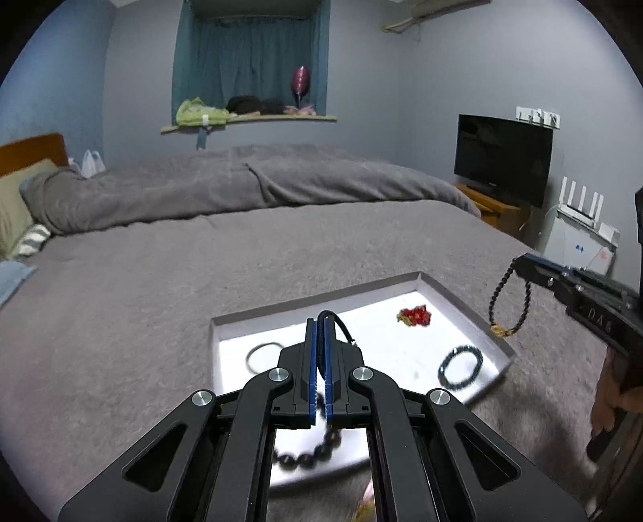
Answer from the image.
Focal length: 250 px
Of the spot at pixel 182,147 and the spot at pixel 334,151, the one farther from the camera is the spot at pixel 182,147.
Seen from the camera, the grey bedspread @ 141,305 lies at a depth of 0.31 metres.
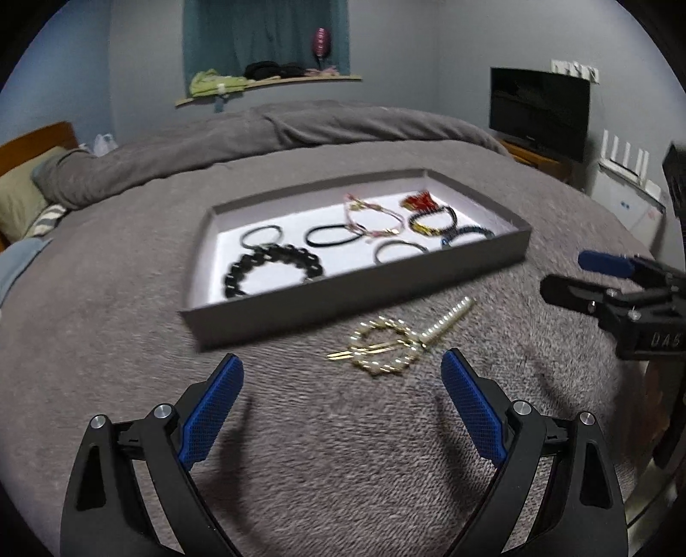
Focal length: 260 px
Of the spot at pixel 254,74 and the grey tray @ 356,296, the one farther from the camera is the spot at pixel 254,74.
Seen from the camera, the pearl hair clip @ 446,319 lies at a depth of 0.16 metres.
